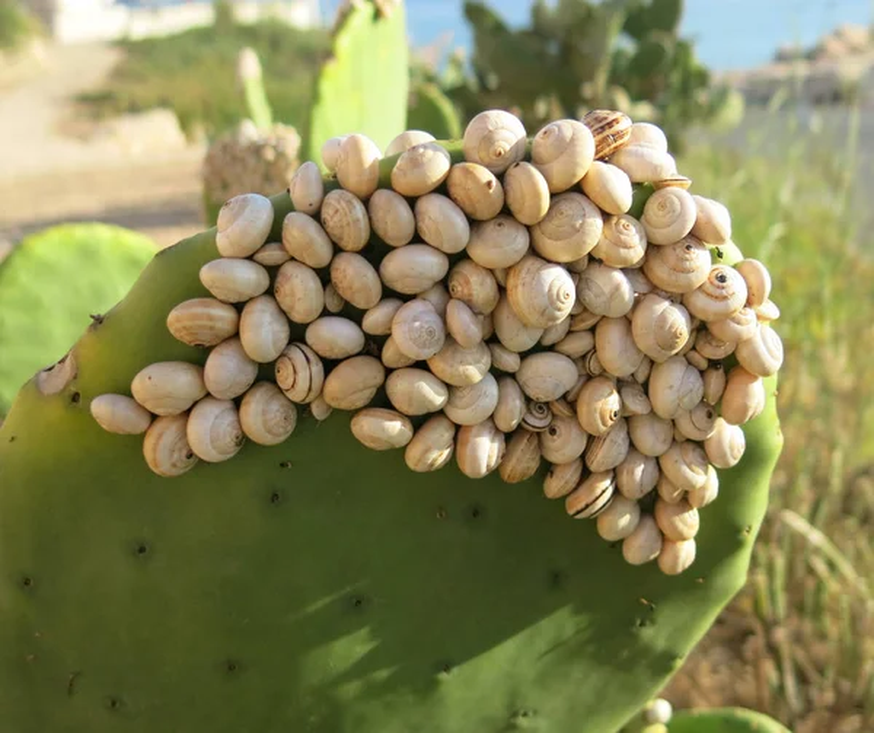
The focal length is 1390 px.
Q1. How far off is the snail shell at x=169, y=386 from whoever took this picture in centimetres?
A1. approximately 32.6 centimeters

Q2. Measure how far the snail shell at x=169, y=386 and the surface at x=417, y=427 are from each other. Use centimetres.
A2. approximately 6.2 centimeters

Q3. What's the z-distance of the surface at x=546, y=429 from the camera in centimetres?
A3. approximately 35.0 centimeters

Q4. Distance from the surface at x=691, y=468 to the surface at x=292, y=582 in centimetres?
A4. approximately 10.8 centimeters

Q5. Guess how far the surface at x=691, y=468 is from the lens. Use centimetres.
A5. approximately 35.7 centimeters

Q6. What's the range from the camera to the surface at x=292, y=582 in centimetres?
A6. approximately 36.6 centimeters

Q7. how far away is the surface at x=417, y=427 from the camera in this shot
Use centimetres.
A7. approximately 34.7 centimeters

